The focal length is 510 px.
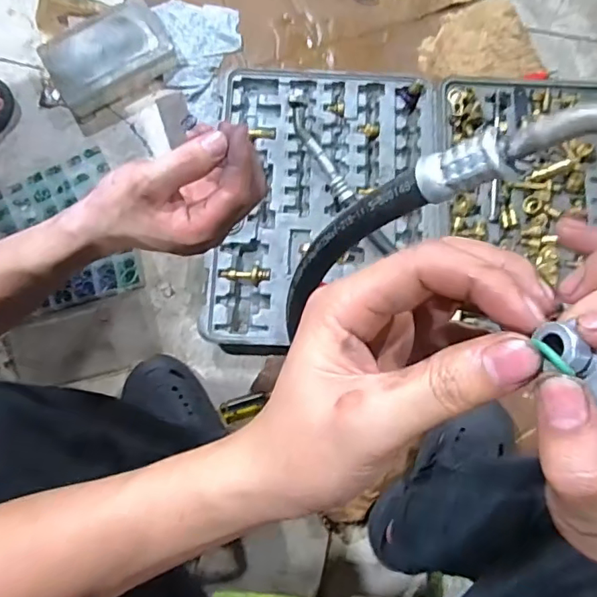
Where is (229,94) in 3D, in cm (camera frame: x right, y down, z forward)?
(-11.0, -33.1, 81.0)

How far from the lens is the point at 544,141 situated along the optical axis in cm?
18.8

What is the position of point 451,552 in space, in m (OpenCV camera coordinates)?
(0.159, 0.261, 0.526)

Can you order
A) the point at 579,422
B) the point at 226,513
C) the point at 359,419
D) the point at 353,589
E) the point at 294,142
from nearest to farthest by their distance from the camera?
1. the point at 579,422
2. the point at 359,419
3. the point at 226,513
4. the point at 353,589
5. the point at 294,142

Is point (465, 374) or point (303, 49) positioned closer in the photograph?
point (465, 374)

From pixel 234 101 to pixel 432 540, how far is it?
27.19 inches

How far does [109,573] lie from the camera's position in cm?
21.9

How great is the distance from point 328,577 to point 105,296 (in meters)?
0.52

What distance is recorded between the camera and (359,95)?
0.82 meters

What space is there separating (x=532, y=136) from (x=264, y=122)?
68.7cm

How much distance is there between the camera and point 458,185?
0.21 metres

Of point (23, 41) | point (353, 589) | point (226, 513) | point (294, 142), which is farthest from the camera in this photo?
point (23, 41)

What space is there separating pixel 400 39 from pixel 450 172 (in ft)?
2.57

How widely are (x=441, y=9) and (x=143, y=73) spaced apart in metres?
0.54

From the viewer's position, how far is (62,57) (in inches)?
33.02

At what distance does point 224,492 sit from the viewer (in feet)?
0.65

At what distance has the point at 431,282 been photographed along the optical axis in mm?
167

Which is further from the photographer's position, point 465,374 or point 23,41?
point 23,41

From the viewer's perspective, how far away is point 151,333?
798 millimetres

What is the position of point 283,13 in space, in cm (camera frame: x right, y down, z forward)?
(-2.5, -50.8, 88.2)

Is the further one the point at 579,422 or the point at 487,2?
the point at 487,2

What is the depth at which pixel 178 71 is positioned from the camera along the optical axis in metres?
0.86

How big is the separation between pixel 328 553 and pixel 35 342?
0.53 meters
